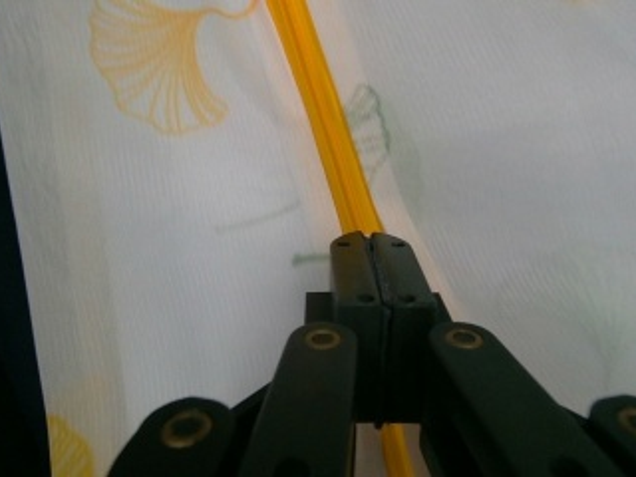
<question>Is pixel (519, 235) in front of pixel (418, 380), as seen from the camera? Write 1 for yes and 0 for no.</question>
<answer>0</answer>
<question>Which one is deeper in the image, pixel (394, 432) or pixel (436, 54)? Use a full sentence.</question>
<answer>Of the two, pixel (436, 54) and pixel (394, 432), the farther is pixel (436, 54).</answer>
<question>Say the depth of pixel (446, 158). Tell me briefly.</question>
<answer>The scene depth at pixel (446, 158) is 14.0 cm.</answer>
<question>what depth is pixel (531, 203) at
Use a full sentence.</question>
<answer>From the viewpoint of this photo, pixel (531, 203) is 13.6 cm away.</answer>
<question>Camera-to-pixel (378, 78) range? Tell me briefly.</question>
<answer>Measured from the camera, pixel (378, 78) is 14.3 cm away.</answer>
